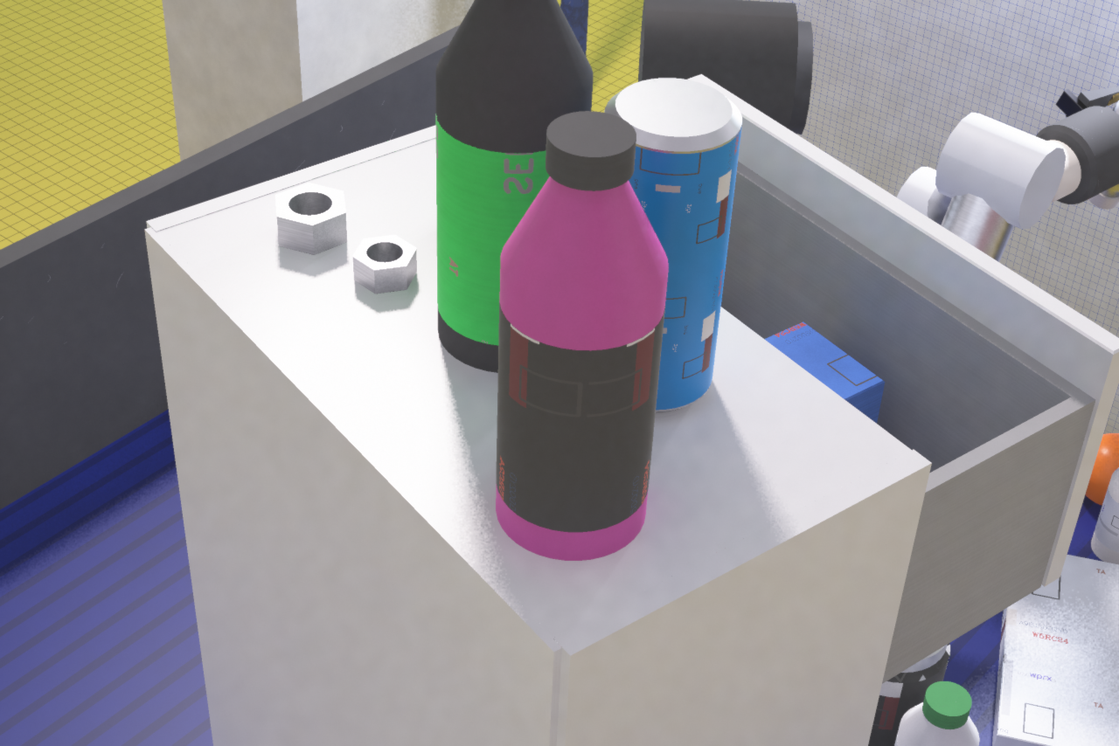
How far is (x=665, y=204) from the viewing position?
0.662m

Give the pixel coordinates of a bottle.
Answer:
(580, 349)

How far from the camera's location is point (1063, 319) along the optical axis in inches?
32.13

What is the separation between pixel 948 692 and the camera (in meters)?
1.137

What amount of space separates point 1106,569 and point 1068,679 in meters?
0.129

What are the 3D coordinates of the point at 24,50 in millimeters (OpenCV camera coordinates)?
(-1078, -650, 3497)

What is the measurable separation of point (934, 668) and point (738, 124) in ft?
2.065

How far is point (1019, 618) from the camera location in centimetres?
131.8

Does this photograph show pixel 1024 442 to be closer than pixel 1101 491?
Yes

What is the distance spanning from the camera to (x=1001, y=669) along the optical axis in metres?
1.284

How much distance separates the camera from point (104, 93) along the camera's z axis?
3372 mm

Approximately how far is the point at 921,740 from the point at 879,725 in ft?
0.229

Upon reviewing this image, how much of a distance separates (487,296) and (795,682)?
21.0 cm

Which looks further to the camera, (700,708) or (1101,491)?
(1101,491)

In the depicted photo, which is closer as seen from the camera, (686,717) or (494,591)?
(494,591)

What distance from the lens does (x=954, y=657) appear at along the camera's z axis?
1.315 m

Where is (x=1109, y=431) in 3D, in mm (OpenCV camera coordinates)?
(586, 62, 1851)

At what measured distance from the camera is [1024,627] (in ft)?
4.301
